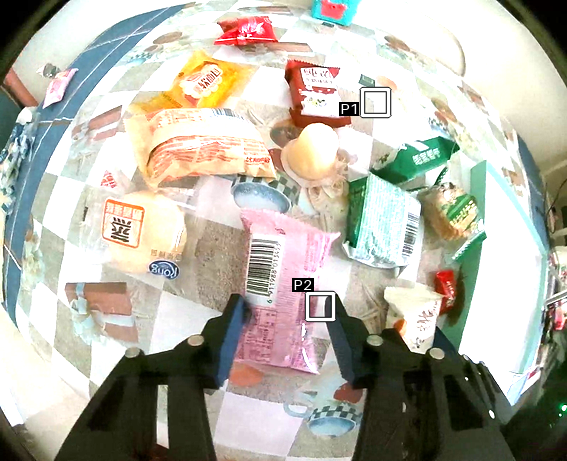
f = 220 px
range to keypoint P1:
18.6 centimeters
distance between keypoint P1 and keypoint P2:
21.6 centimeters
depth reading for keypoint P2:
15.2 centimeters
